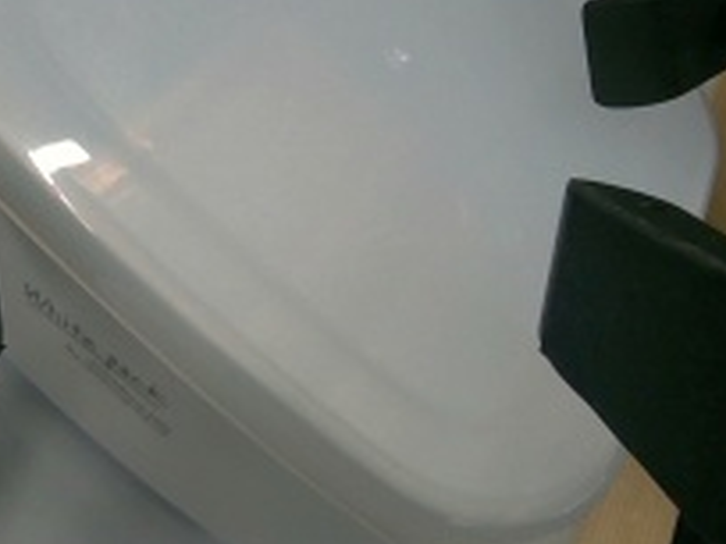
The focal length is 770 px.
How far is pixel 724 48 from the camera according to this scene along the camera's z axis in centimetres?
13.5

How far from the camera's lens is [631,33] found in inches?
4.94

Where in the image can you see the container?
(304, 140)

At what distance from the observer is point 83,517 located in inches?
5.02

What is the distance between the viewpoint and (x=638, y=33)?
12.5 centimetres

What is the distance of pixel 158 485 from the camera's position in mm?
133
